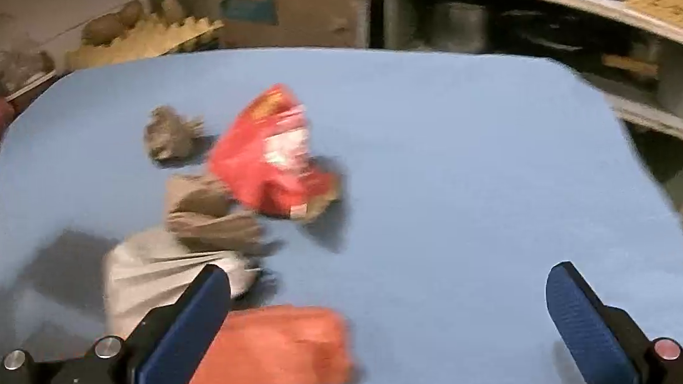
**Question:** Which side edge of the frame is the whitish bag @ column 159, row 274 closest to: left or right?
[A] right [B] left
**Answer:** [B] left

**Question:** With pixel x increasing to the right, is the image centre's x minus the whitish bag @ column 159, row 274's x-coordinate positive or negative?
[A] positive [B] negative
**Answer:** [A] positive

